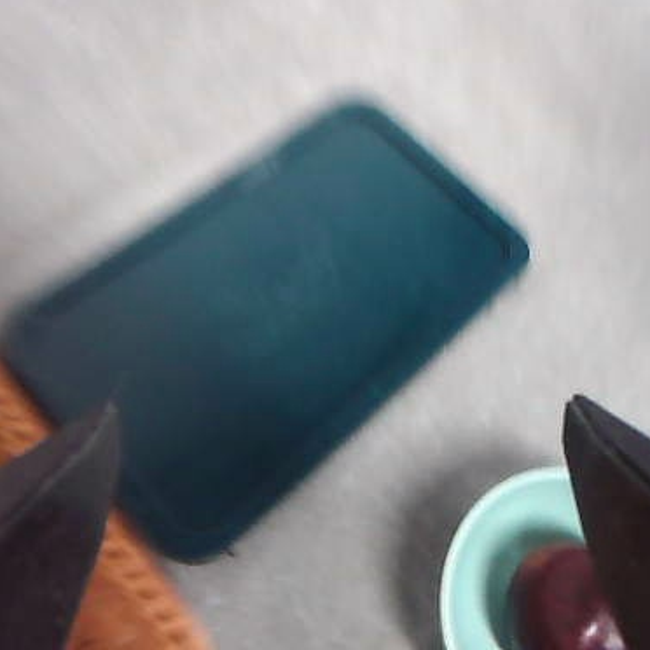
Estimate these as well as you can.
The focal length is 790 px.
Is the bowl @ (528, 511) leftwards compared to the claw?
No
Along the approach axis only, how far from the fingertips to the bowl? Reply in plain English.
Only counting the approach direction, the bowl is forward of the fingertip plane by 20.3 centimetres.
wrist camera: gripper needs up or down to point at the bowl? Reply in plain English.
In the gripper's camera frame, the direction toward the bowl is down.
